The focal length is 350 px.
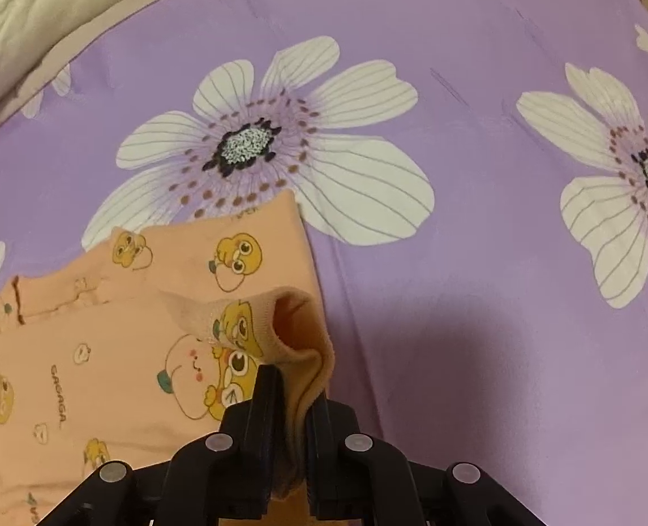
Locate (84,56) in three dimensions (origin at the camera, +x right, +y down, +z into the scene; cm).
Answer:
(-29.0, -26.9, 30.4)

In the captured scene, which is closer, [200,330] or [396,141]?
[200,330]

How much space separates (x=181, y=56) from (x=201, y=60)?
31 mm

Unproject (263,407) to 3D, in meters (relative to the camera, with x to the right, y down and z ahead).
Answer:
(-0.016, 0.040, 0.089)

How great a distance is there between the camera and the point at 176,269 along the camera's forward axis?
0.545ft

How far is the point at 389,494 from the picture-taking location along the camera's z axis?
0.058m

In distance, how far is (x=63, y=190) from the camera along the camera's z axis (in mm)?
233

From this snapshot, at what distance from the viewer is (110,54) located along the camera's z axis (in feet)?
0.994

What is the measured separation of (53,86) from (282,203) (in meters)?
0.430

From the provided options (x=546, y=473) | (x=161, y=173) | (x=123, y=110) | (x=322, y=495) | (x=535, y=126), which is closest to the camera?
(x=322, y=495)

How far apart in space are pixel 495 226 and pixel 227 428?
0.144 metres

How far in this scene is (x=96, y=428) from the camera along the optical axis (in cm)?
13.1

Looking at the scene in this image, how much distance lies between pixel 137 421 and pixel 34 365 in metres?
0.096

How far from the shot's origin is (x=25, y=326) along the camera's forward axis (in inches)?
6.61

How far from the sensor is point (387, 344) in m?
0.136

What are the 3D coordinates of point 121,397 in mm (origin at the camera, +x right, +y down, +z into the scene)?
(-96, 63, 137)

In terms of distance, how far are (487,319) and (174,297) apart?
0.141m

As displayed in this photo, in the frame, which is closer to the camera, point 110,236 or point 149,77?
point 110,236

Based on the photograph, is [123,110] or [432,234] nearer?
[432,234]

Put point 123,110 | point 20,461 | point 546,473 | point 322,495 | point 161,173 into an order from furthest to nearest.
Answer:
point 123,110, point 161,173, point 20,461, point 546,473, point 322,495

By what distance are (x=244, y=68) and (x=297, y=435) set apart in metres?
0.281

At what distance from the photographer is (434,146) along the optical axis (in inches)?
7.22

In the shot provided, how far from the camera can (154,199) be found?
0.662 ft
